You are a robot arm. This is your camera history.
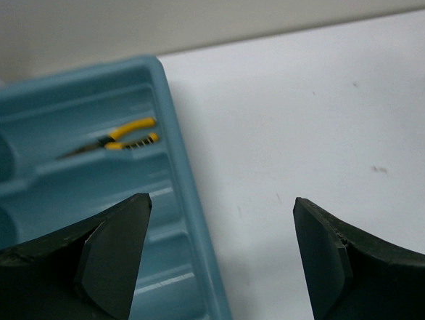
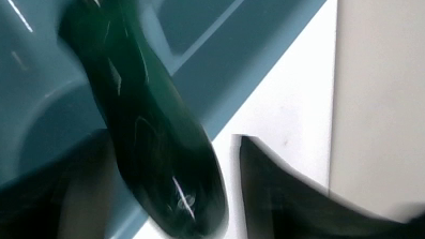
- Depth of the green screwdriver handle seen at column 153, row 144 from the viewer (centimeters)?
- roughly 12.8 cm
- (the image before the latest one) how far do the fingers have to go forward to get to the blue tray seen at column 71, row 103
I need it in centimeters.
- roughly 27.0 cm
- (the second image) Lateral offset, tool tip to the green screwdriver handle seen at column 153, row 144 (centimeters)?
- left by 0.5 cm
